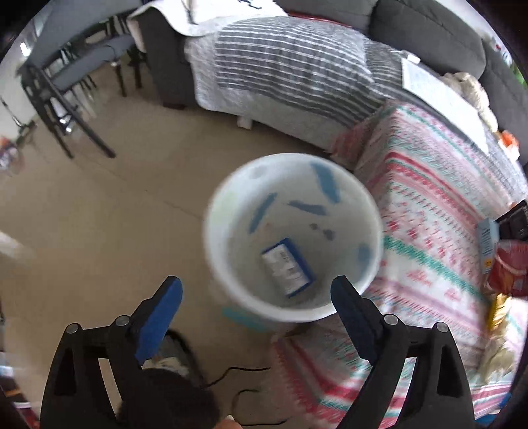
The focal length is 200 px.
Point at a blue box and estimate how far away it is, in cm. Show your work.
Pixel: (287, 266)
Edge pixels: (273, 277), (303, 258)
Size in the image = √((303 - 273)² + (277 - 258)²) = 36 px
True size ≈ 6.2 cm
Depth = focal length · true size / size in the image = 200 · 6.2 / 36 = 34.4 cm
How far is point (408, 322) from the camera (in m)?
0.141
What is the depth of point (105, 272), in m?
0.445
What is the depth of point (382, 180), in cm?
24.3
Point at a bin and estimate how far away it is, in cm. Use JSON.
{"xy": [294, 238], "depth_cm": 37.6}
